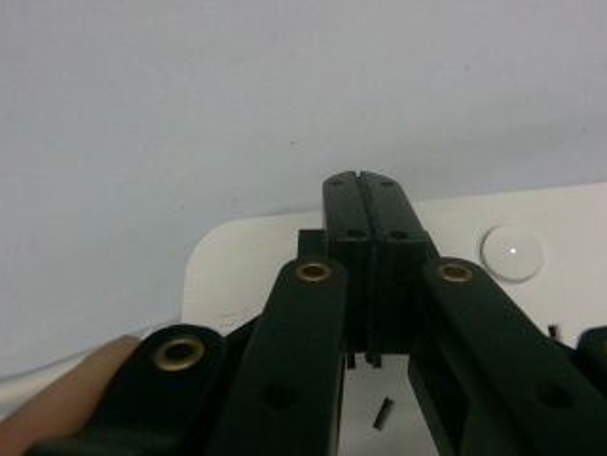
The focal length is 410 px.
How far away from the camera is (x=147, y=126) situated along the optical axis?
19.0cm

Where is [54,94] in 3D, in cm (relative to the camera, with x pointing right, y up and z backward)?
(-12.2, 6.5, -20.8)

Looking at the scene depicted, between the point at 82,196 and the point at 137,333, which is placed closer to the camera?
the point at 137,333

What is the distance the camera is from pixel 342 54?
0.18m

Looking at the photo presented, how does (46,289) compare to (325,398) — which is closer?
(325,398)

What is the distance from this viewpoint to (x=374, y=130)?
0.17 meters

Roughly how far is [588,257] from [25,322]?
0.20 meters

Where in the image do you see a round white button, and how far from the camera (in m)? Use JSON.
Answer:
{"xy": [513, 251], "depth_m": 0.106}

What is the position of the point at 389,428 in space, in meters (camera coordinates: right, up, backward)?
(0.021, -0.049, -0.099)

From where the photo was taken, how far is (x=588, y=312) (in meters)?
0.10

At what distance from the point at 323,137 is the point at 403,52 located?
52 mm

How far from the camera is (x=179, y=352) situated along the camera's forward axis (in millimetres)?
65

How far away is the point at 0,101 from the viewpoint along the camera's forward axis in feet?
0.70

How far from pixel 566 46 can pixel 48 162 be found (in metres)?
0.23

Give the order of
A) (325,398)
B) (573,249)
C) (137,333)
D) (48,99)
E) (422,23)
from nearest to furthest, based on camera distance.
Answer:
(325,398) → (573,249) → (137,333) → (422,23) → (48,99)

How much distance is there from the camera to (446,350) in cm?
6.6

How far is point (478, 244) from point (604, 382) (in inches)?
2.29

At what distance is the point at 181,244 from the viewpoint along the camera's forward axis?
0.17 m
